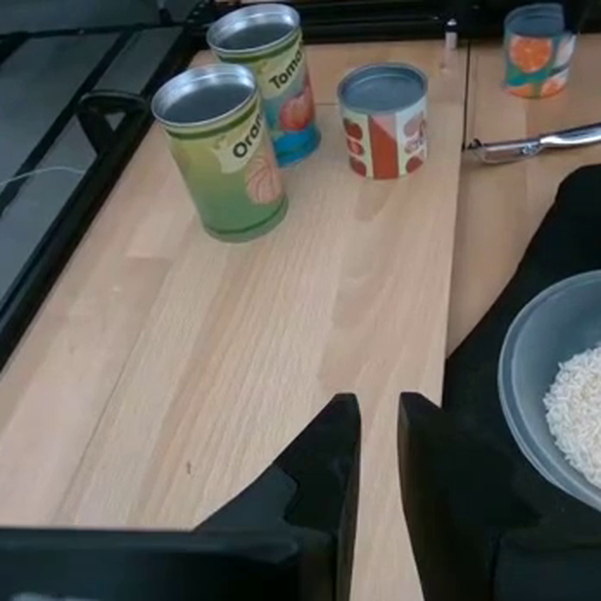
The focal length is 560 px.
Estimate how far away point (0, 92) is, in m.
2.747
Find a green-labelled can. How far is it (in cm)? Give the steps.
Location: (208, 113)
Opposite edges: (196, 67), (242, 241)
Apparent span = √((242 − 196)² + (241 − 67)²) = 180 px
Physical span ≈ 11.9 cm
Distance from the camera = focal length × physical span / apparent span = 560 × 11.9 / 180 = 37.0 cm
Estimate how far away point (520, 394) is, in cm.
28.8
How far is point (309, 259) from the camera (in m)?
0.388
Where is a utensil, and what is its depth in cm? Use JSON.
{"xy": [503, 152], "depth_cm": 47.4}
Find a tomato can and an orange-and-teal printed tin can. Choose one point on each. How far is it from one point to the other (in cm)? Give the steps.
Tomato can: pixel (380, 92), depth ≈ 39.6 cm
Orange-and-teal printed tin can: pixel (537, 44), depth ≈ 50.3 cm
Offset in the image plane ≈ 17.7 cm
Depth offset = 50.3 − 39.6 = 10.7 cm
Total distance = √(offset in the image plane² + depth offset²) = √(17.7² + 10.7²) = 20.7 cm
